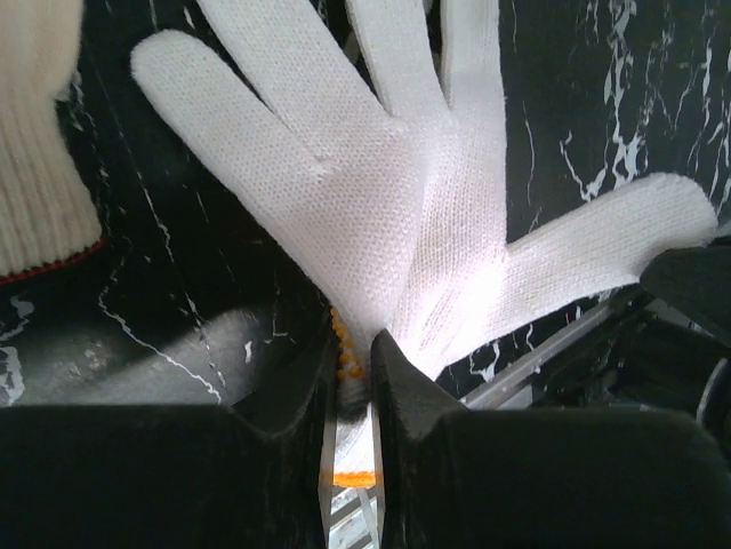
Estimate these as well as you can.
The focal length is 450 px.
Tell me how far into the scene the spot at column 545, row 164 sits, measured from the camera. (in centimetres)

23.7 cm

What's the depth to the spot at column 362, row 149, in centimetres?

13.7 cm

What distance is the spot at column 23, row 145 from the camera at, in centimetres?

11.6 cm

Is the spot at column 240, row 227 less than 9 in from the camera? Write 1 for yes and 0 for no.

1

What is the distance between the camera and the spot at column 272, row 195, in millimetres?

132 mm

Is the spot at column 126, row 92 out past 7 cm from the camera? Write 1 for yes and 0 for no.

1

